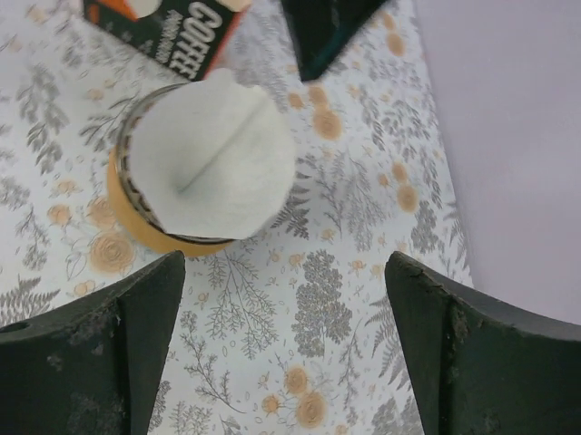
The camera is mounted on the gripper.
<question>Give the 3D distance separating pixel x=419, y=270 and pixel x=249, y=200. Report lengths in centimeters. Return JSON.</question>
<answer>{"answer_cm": 15.5}</answer>
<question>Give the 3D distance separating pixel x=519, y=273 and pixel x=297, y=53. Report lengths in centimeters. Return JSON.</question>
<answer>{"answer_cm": 51.7}</answer>
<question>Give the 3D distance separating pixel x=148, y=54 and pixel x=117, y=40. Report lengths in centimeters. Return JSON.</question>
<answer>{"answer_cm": 3.4}</answer>
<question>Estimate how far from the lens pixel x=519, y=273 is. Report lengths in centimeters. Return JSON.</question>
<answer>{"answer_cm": 53.6}</answer>
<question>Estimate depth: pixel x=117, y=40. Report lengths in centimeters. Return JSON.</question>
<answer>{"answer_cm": 37.6}</answer>
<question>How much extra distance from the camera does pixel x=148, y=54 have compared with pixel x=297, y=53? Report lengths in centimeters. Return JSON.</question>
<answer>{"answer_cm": 18.9}</answer>
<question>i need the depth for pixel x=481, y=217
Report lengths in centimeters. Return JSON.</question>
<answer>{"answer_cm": 57.6}</answer>
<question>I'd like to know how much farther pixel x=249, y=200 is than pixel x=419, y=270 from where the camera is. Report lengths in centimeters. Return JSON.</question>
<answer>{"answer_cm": 13.5}</answer>
